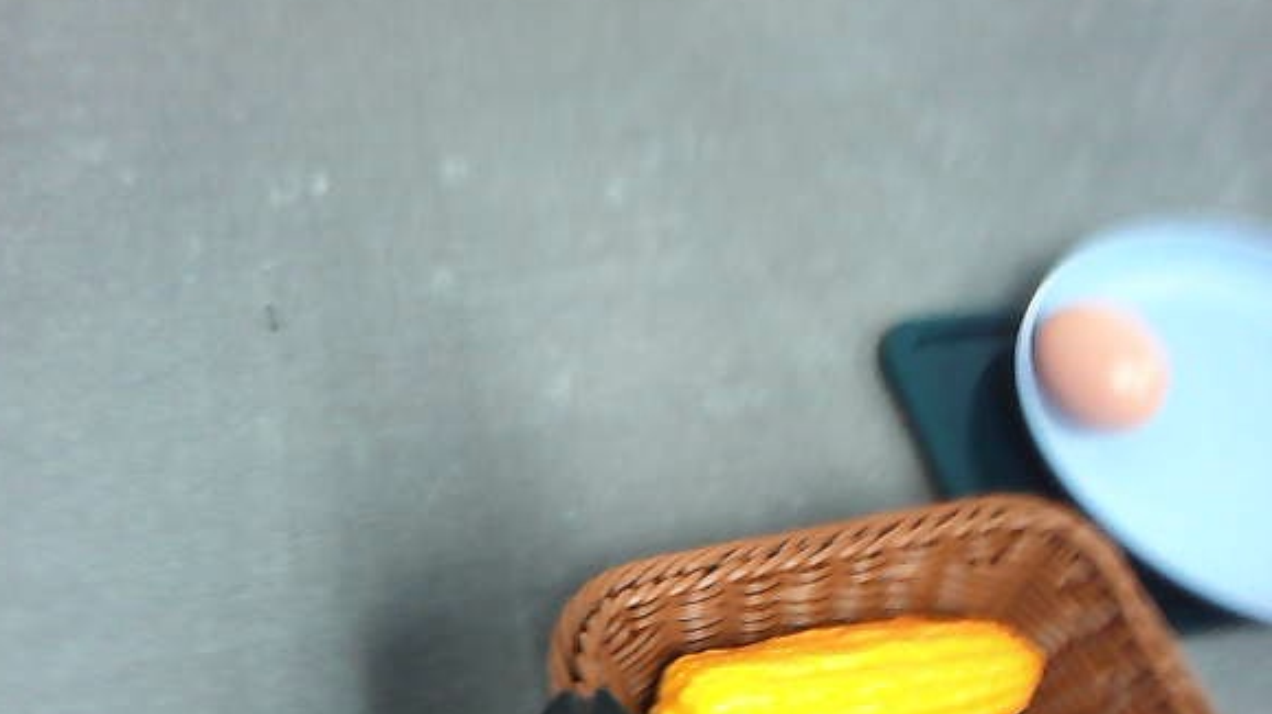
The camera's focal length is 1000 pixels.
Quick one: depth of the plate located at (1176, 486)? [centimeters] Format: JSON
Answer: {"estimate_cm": 43.2}
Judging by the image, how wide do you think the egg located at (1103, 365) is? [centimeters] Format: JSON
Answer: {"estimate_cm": 5.8}
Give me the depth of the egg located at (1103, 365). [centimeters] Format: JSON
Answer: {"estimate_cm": 41.8}
